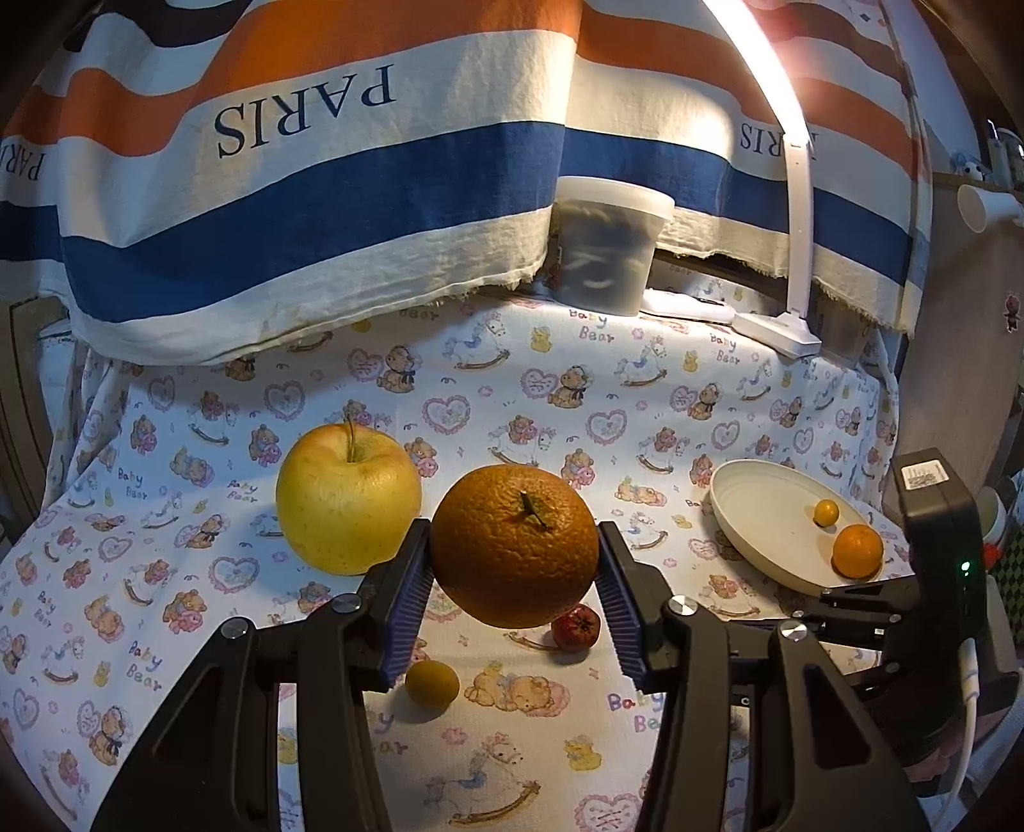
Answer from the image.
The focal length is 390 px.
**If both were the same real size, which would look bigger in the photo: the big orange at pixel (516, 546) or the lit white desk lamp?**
the big orange

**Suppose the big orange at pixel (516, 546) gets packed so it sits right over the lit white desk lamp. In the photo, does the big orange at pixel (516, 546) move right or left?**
right

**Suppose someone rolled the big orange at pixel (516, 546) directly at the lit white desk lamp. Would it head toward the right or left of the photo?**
right

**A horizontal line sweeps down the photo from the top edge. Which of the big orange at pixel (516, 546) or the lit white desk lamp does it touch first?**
the lit white desk lamp

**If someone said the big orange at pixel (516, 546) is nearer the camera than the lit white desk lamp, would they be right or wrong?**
right

